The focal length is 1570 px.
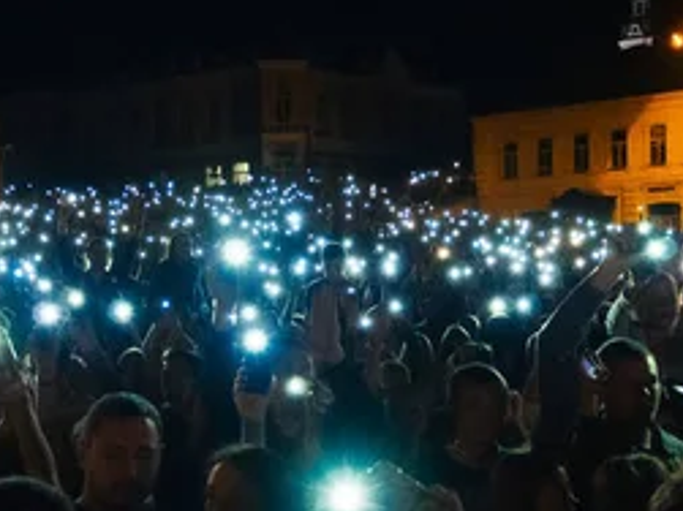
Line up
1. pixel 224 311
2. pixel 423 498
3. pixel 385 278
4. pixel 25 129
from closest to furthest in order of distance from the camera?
pixel 423 498
pixel 224 311
pixel 385 278
pixel 25 129

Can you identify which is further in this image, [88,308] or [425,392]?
[88,308]

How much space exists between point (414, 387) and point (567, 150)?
52.5 m

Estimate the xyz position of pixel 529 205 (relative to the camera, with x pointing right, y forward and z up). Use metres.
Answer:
(7.14, 60.50, 1.90)

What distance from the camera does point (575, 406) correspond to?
620 cm

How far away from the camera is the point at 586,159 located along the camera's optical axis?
58.9m

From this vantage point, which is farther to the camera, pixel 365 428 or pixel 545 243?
pixel 545 243

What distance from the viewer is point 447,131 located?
67798 mm

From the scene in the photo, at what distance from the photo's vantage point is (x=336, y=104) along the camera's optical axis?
6299 cm

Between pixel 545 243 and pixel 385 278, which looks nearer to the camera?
pixel 385 278

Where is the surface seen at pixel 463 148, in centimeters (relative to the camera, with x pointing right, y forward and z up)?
(522, 6790, 457)

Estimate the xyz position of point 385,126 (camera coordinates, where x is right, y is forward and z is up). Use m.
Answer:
(1.78, 65.44, 5.31)

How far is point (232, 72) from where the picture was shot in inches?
2446

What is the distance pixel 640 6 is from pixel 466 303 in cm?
5073

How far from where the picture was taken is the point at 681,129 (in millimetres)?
56023

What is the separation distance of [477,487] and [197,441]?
197 centimetres

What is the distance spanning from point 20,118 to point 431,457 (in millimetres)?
67989

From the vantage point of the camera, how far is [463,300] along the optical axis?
14.2m

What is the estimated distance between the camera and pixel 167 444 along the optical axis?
696 centimetres

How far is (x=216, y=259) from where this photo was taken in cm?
1205

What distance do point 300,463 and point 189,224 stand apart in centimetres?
2596

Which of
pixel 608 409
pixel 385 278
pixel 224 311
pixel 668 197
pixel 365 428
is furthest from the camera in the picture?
pixel 668 197

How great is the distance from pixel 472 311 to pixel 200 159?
49.0 meters
